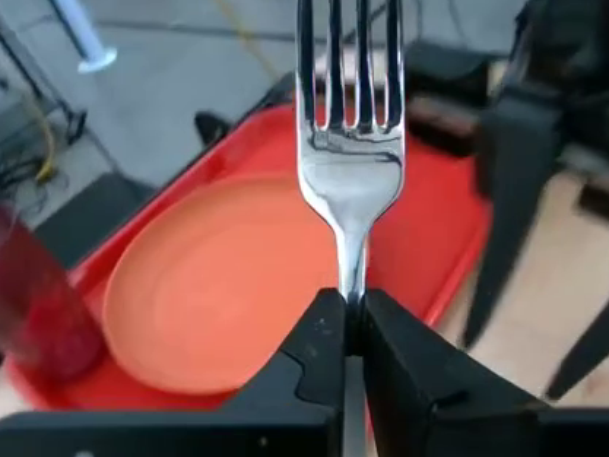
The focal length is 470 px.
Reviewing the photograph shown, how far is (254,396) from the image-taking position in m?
0.06

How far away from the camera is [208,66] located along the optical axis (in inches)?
124.45

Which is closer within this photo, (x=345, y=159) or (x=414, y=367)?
(x=414, y=367)

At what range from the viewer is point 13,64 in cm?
301.6

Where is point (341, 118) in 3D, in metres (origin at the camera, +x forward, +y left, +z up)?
(0.118, -0.009, 0.027)

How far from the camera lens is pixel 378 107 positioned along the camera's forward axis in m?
0.12

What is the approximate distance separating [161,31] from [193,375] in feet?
13.44

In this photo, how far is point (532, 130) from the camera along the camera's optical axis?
15.5 cm

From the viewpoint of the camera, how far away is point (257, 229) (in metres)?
0.49

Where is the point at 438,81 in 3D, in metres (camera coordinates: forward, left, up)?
(0.182, -0.052, 0.057)

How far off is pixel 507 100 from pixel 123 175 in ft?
8.05

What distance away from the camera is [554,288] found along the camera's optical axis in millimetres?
378

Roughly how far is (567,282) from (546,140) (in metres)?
0.27

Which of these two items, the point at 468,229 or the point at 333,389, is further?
the point at 468,229

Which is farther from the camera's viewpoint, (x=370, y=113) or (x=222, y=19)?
(x=222, y=19)

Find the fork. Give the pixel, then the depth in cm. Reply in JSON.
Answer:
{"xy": [351, 180], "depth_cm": 11.4}

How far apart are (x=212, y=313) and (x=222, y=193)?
13.8 centimetres

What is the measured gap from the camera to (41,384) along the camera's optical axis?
41.5cm
